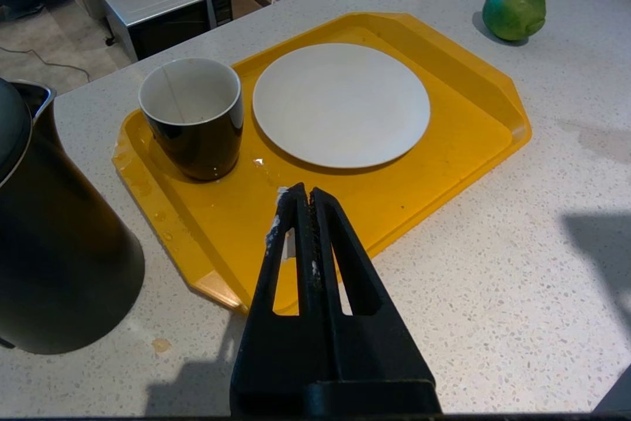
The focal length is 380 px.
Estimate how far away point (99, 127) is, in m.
0.448
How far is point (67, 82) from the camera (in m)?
1.785
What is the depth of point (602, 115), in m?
0.455
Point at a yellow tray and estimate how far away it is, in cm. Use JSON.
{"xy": [208, 217], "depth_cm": 38.0}
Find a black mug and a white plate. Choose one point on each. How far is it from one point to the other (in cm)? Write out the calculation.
Black mug: pixel (190, 89), depth ~ 37.6 cm
White plate: pixel (340, 104), depth ~ 45.4 cm
Difference across the image ~ 16.4 cm
Depth difference = 45.4 - 37.6 = 7.8 cm
Straight-line distance = sqrt(difference across the image**2 + depth difference**2) = sqrt(16.4**2 + 7.8**2) = 18.2 cm
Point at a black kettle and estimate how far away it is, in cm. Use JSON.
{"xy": [21, 261], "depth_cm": 22.0}
